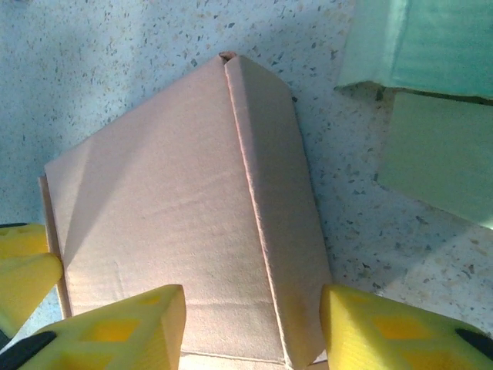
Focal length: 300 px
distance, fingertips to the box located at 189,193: 4.4 cm
